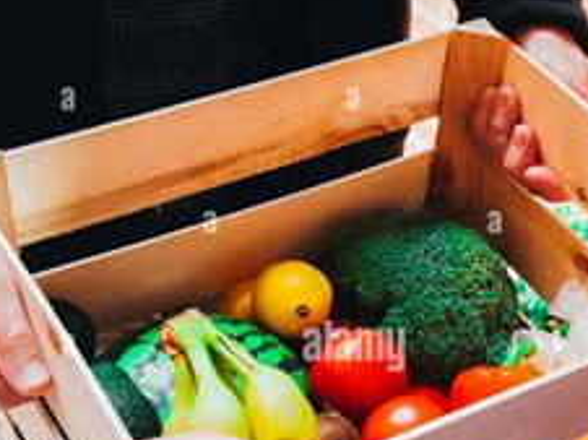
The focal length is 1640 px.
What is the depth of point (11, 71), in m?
1.323
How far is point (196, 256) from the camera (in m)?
1.392
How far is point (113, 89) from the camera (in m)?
1.360
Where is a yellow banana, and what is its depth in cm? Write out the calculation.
Position in the image: (206, 381)
Edge pixels: (178, 316), (222, 433)
Apparent size = sqrt((222 - 178)^2 + (433 - 316)^2) = 125 px
Real size: about 9.4 cm
Depth = focal length * real size / apparent size = 1640 * 9.4 / 125 = 123.3 cm
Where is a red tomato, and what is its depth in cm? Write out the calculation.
Position in the image: (357, 371)
Edge pixels: (313, 381), (404, 360)
Apparent size = sqrt((404 - 313)^2 + (381 - 360)^2) = 93 px
Real size: about 7.4 cm
Depth = focal length * real size / apparent size = 1640 * 7.4 / 93 = 130.5 cm
